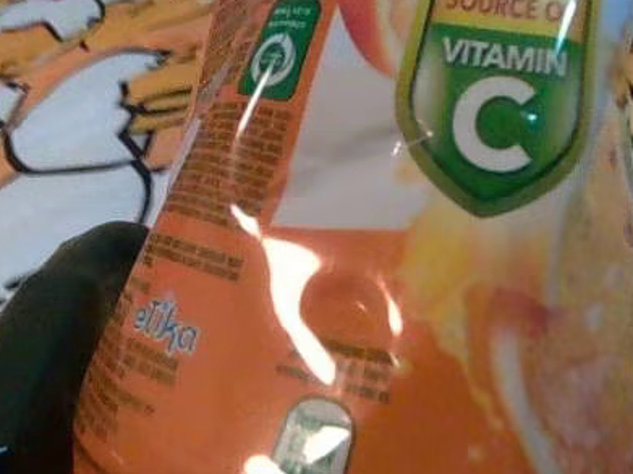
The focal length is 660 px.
quick q: pixel (222, 332) under 3 centimeters from the cam? Answer: No.
What's the spatial distance between pixel (548, 20) and pixel (41, 395) (cm)? A rough figure will do. Answer: 6 centimeters.
What depth does the camera see pixel (41, 395) at (cm)? A rough figure will do. Answer: 6 centimeters.
